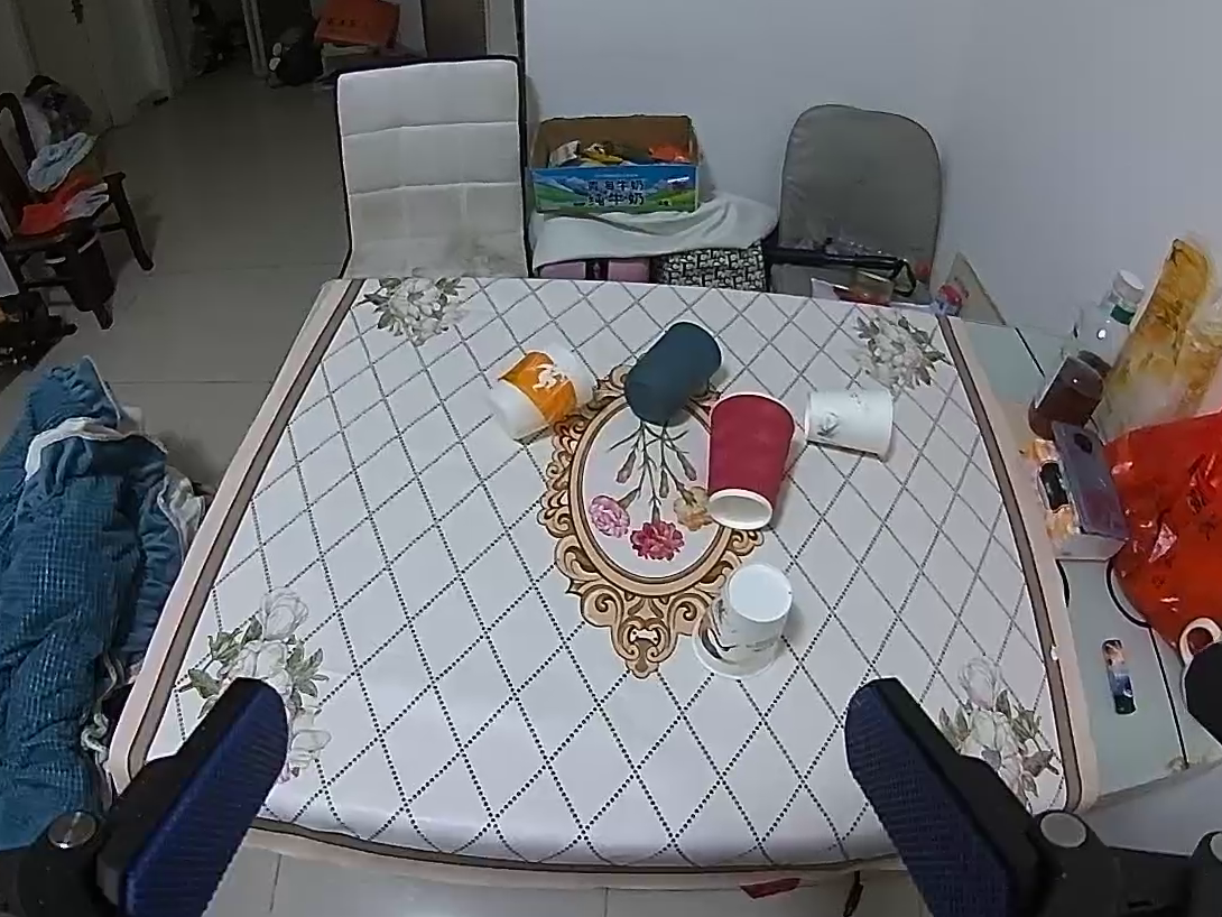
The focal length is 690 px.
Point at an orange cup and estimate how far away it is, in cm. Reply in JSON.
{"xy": [538, 390], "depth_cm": 68.9}
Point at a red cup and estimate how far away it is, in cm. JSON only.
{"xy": [746, 461], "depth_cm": 63.3}
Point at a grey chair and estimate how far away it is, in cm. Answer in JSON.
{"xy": [861, 181], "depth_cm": 138.6}
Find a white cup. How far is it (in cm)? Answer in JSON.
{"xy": [746, 620], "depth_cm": 51.0}
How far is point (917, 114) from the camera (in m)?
1.289
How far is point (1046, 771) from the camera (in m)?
0.484
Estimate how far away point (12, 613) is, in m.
0.817
